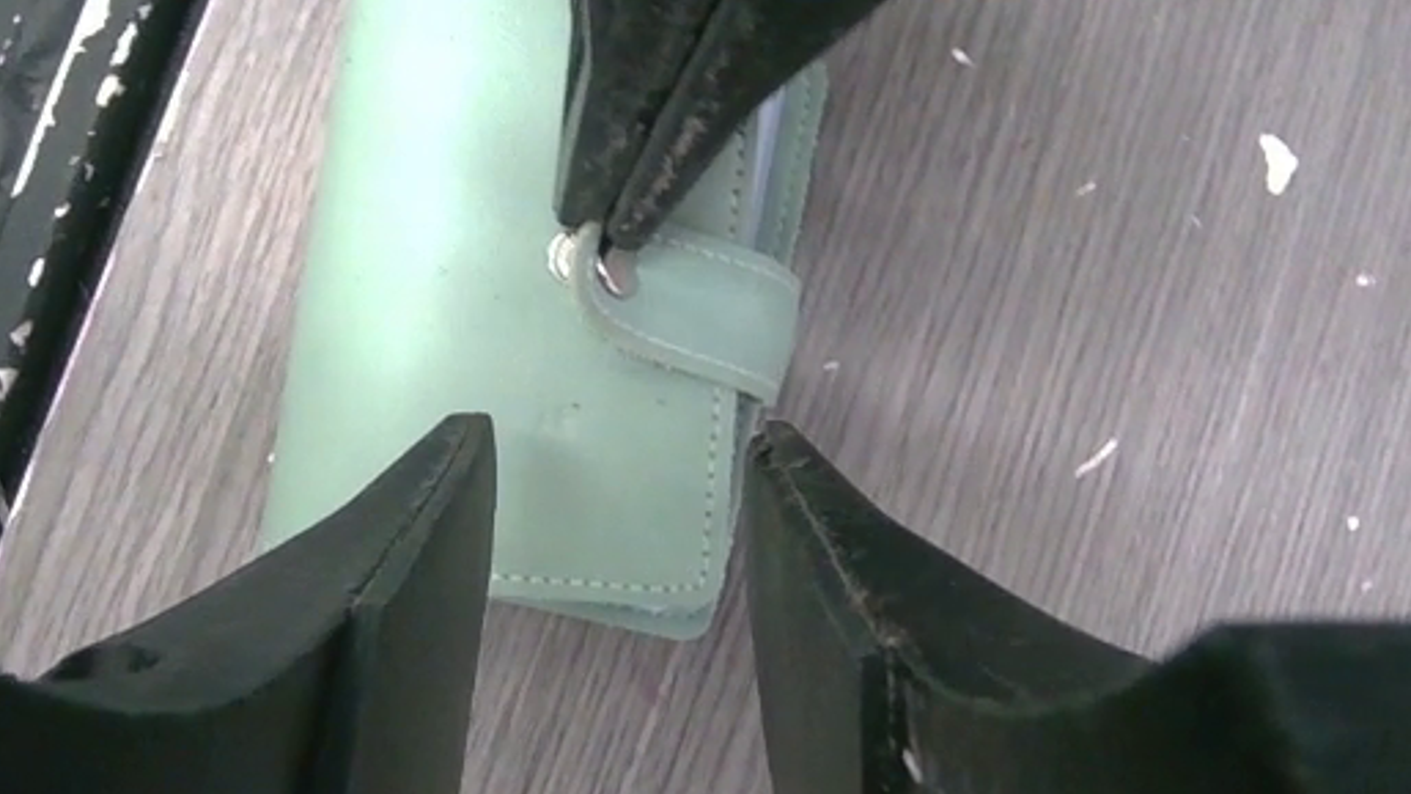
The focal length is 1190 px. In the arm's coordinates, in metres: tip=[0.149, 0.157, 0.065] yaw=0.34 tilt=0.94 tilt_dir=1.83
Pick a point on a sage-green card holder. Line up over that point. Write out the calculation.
Sage-green card holder: pixel (457, 317)
Going straight down, the gripper lands at: (587, 433)
Gap right in the picture ≈ -0.020 m
Gap up in the picture ≈ 0.018 m
Picture right, in the arm's axes = (cos(yaw), sin(yaw)) = (cos(0.34), sin(0.34)) = (0.943, 0.333)
Picture up, in the arm's axes = (-sin(yaw), cos(yaw)) = (-0.333, 0.943)
Move = gap right × picture right + gap up × picture up = -0.020 × (0.943, 0.333) + 0.018 × (-0.333, 0.943) = (-0.025, 0.010) m
New position = tip + move = (0.149, 0.157) + (-0.025, 0.010) = (0.124, 0.167) m
Length of the move = √((-0.025)² + 0.010²) = 0.027 m
Lined up before the move (within 0.02 m)? 0.027 ≥ 0.02, so no
